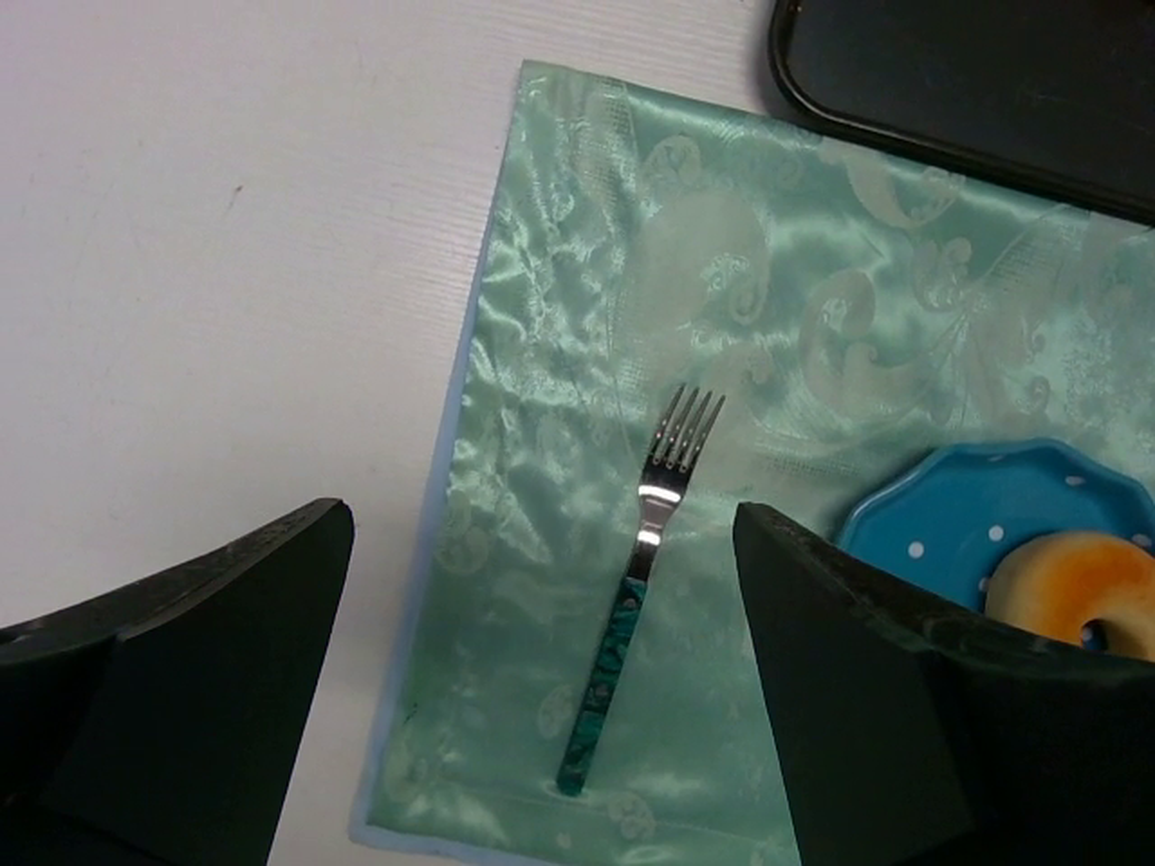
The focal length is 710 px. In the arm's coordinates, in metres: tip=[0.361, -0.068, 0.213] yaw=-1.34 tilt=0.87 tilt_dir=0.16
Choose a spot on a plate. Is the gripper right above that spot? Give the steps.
Plate: at (944, 524)
Spot straight below the gripper: (523, 468)
Error right in the image ≈ 0.209 m
Error up in the image ≈ -0.029 m
Image right, in the arm's axes = (cos(yaw), sin(yaw)) = (cos(-1.34), sin(-1.34)) = (0.229, -0.973)
Image up, in the arm's axes = (-sin(yaw), cos(yaw)) = (0.973, 0.229)
Move = error right × image right + error up × image up = 0.209 × (0.229, -0.973) + (-0.029) × (0.973, 0.229) = (0.020, -0.210) m
Goal = tip + move = (0.361, -0.068) + (0.020, -0.210) = (0.381, -0.278) m
Length of the move = √(0.020² + (-0.210)²) = 0.211 m
Lined up (within 0.02 m)? 0.211 ≥ 0.02, so no
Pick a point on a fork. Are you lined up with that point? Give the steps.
Fork: at (688, 419)
Spot straight below the gripper: (523, 468)
Error right in the image ≈ 0.080 m
Error up in the image ≈ 0.023 m
Image right, in the arm's axes = (cos(yaw), sin(yaw)) = (cos(-1.34), sin(-1.34)) = (0.229, -0.973)
Image up, in the arm's axes = (-sin(yaw), cos(yaw)) = (0.973, 0.229)
Move = error right × image right + error up × image up = 0.080 × (0.229, -0.973) + 0.023 × (0.973, 0.229) = (0.041, -0.073) m
Goal = tip + move = (0.361, -0.068) + (0.041, -0.073) = (0.402, -0.141) m
Length of the move = √(0.041² + (-0.073)²) = 0.084 m
Lined up (within 0.02 m)? 0.084 ≥ 0.02, so no
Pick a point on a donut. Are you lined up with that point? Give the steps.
Donut: at (1065, 581)
Spot straight below the gripper: (523, 468)
Error right in the image ≈ 0.248 m
Error up in the image ≈ -0.052 m
Image right, in the arm's axes = (cos(yaw), sin(yaw)) = (cos(-1.34), sin(-1.34)) = (0.229, -0.973)
Image up, in the arm's axes = (-sin(yaw), cos(yaw)) = (0.973, 0.229)
Move = error right × image right + error up × image up = 0.248 × (0.229, -0.973) + (-0.052) × (0.973, 0.229) = (0.006, -0.253) m
Goal = tip + move = (0.361, -0.068) + (0.006, -0.253) = (0.367, -0.321) m
Length of the move = √(0.006² + (-0.253)²) = 0.253 m
Lined up (within 0.02 m)? 0.253 ≥ 0.02, so no
